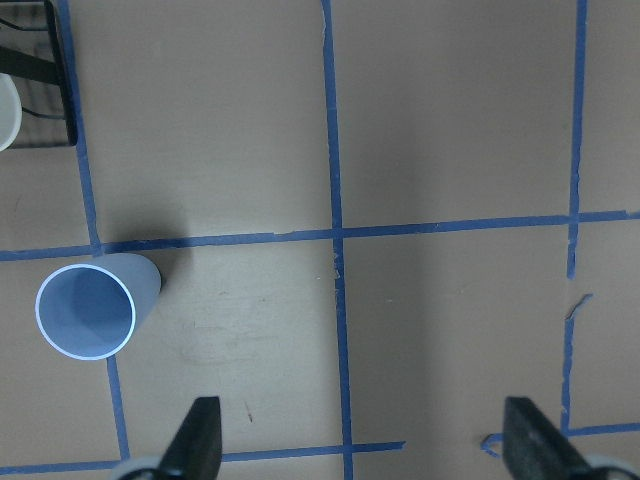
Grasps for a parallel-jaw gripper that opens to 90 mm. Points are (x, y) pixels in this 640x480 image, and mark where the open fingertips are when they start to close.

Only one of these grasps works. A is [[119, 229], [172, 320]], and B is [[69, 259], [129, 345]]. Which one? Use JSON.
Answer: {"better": "B", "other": "slips"}

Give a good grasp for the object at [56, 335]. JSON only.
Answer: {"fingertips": [[68, 259], [133, 343]]}

